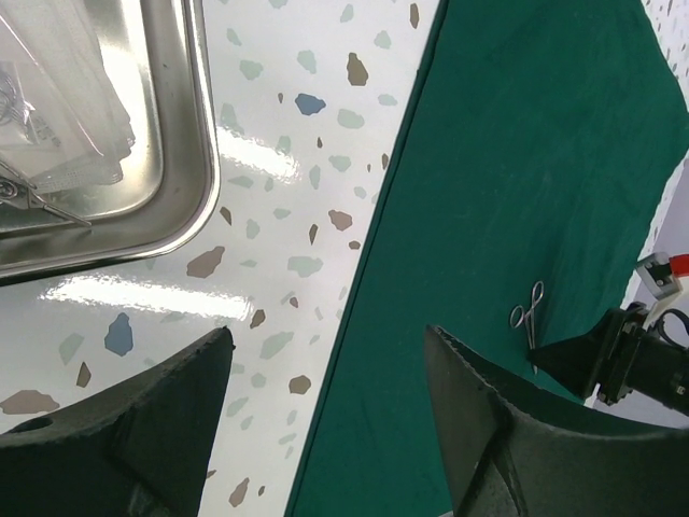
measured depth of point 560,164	43 cm
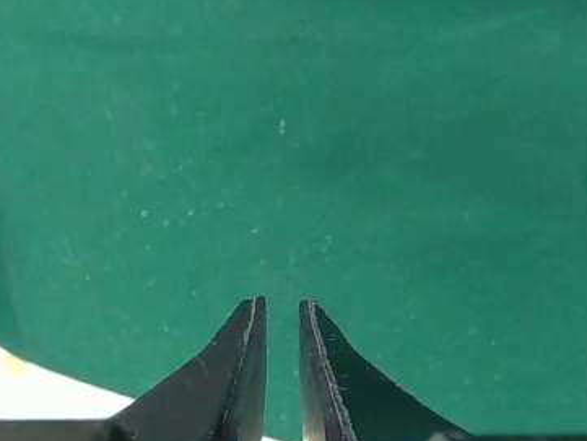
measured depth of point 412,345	27 cm
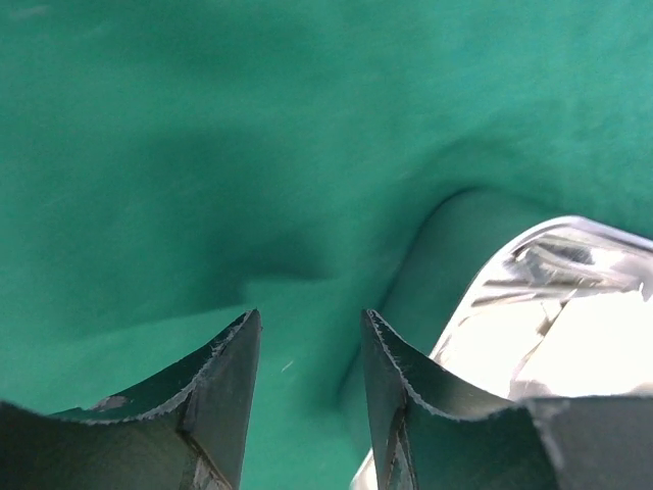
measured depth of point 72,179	12 cm
